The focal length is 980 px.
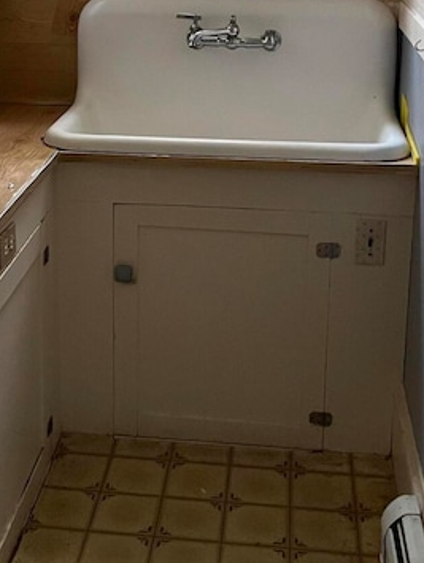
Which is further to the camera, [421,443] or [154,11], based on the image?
[154,11]

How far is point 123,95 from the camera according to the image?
266 centimetres

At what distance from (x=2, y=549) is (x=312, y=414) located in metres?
0.83

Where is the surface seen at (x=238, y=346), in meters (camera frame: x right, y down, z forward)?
(0.06, 0.15, 2.42)

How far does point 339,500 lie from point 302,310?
0.43 metres

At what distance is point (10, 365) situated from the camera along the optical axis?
196 centimetres

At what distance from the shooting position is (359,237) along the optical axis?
229 cm

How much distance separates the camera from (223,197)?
2.28 m

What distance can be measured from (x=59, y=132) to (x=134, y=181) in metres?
0.21

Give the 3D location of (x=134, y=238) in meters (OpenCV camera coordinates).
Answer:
(-0.18, -0.10, 2.33)

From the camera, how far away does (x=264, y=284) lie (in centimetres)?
235

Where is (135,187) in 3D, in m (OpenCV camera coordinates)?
(-0.18, -0.22, 2.28)

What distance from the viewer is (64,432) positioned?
8.27 ft

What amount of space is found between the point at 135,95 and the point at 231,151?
0.56m

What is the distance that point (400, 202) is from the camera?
7.39 feet

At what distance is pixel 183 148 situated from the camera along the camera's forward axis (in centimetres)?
222

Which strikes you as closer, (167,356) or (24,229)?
(24,229)

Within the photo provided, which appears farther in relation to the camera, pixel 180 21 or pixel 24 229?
pixel 180 21

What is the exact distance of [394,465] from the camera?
242 cm

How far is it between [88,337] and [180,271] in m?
0.29

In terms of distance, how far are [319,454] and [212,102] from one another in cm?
96
